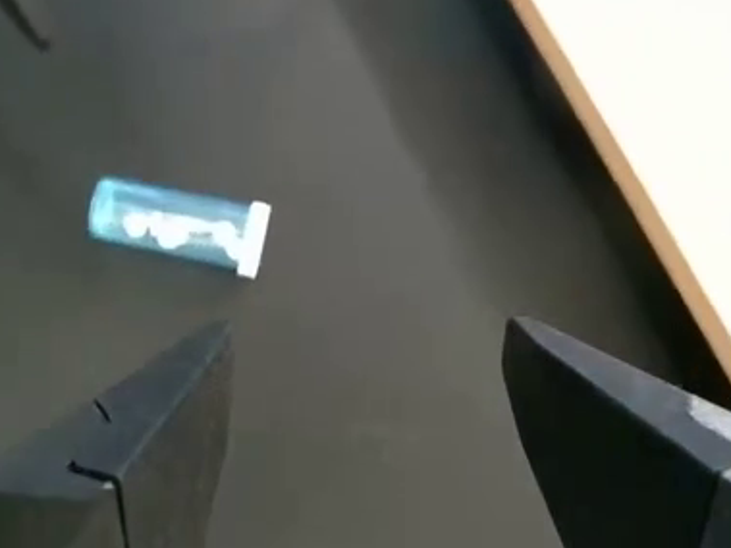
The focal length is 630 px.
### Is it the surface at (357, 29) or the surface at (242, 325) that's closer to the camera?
surface at (242, 325)

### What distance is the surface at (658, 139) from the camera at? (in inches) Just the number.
9.8

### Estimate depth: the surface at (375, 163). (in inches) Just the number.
10.4

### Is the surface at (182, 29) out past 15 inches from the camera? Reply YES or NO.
NO

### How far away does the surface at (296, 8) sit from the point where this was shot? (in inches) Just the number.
10.7

